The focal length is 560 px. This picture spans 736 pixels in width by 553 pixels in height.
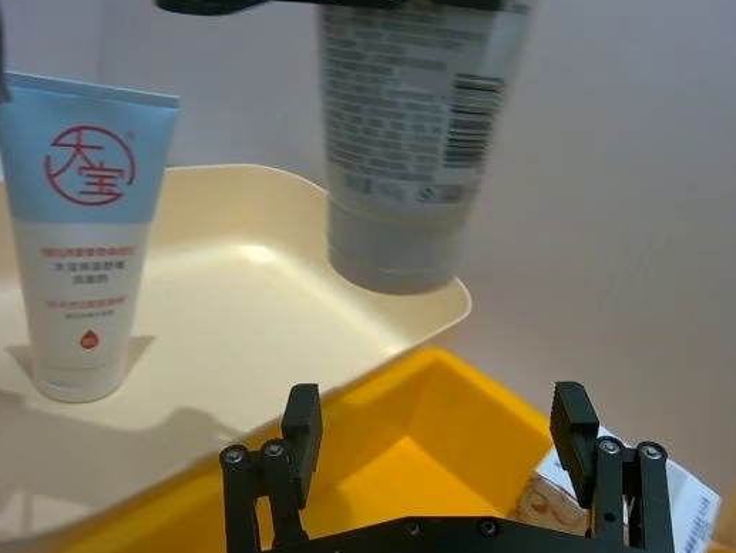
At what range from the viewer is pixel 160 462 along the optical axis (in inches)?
12.11

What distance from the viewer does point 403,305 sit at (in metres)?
0.466

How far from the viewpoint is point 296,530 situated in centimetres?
13.2

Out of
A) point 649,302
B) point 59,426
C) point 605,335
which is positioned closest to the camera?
point 59,426

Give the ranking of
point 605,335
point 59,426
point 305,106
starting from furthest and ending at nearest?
point 305,106, point 605,335, point 59,426

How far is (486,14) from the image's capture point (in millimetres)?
135

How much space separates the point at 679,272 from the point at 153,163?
0.320 meters

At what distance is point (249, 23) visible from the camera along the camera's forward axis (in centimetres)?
52.9

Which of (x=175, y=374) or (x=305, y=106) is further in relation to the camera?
(x=305, y=106)

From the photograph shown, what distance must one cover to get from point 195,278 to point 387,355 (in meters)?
0.169

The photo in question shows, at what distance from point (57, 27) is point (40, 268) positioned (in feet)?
1.483

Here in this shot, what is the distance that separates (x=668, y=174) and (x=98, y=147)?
0.324 meters

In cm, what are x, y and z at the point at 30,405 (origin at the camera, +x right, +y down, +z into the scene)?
(-18.6, 7.1, 31.7)

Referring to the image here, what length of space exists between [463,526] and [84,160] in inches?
9.52

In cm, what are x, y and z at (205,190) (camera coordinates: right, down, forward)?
(-13.5, -7.2, 47.7)

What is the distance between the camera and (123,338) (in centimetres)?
32.2

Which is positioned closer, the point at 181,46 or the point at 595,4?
the point at 595,4

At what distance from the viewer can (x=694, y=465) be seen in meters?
0.372

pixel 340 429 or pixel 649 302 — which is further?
pixel 649 302

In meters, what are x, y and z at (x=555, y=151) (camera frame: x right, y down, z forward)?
(0.132, -0.087, 0.385)

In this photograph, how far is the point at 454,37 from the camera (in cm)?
13.7

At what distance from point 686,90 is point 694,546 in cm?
25.7

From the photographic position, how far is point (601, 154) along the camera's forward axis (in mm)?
367
